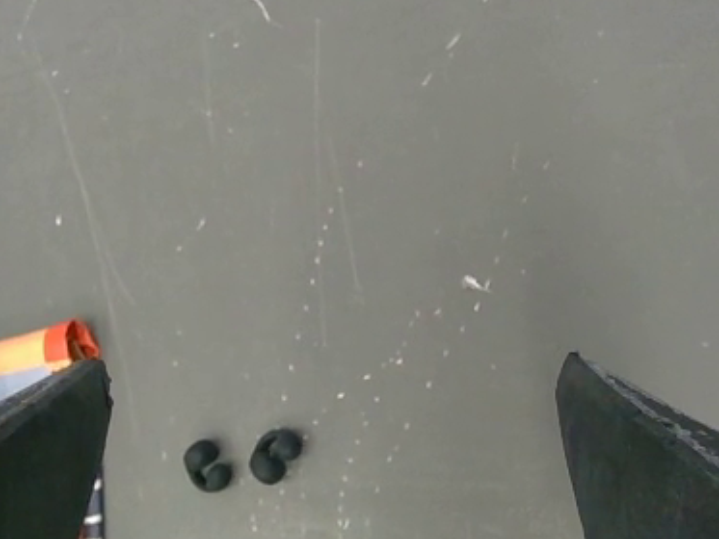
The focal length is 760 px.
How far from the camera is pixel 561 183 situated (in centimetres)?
33.0

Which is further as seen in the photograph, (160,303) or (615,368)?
(160,303)

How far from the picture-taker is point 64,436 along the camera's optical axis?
12.4 cm

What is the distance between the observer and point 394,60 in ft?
1.255

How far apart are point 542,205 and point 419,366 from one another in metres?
0.090

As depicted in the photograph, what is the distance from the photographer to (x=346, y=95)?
391mm

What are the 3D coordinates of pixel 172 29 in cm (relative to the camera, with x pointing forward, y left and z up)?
(45.9, 11.4, 14.6)

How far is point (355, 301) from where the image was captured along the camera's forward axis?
0.361 metres

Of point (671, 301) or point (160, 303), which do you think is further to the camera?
point (160, 303)

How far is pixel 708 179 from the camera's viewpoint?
0.996ft

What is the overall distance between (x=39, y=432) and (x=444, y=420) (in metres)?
0.236

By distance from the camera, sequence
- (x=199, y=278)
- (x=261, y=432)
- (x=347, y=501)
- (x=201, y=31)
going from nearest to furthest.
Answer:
1. (x=347, y=501)
2. (x=261, y=432)
3. (x=199, y=278)
4. (x=201, y=31)

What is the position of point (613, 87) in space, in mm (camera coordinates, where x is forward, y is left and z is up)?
(329, -111, 79)

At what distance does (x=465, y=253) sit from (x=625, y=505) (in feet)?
0.765

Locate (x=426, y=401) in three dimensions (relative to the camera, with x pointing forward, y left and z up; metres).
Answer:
(0.335, -0.030, -0.058)

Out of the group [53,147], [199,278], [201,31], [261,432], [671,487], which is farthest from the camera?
[53,147]

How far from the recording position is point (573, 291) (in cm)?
31.7

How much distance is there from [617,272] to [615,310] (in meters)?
0.016

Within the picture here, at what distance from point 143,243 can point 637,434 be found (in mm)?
362

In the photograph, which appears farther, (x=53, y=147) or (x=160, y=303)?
(x=53, y=147)

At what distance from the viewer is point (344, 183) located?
37.9cm

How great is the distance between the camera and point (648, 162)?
0.315 m

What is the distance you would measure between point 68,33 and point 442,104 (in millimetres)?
284
